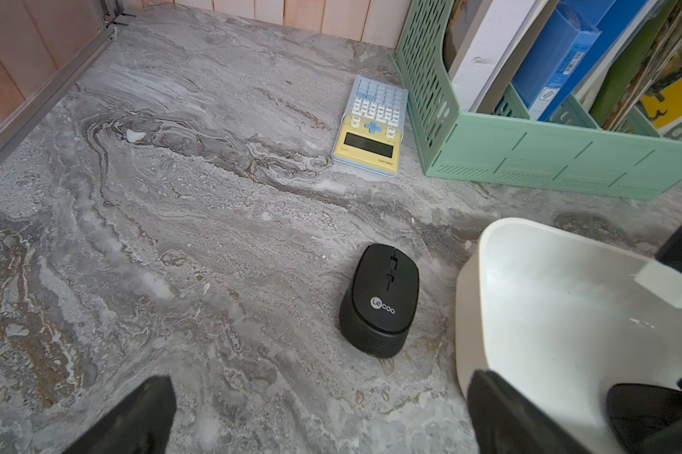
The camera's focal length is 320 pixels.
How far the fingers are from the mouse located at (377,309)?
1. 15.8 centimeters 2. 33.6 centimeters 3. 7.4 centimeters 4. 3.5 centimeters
1
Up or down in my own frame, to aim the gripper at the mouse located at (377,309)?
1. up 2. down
2
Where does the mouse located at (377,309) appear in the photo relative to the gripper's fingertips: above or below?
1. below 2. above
2
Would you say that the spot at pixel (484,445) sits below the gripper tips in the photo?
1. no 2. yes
2
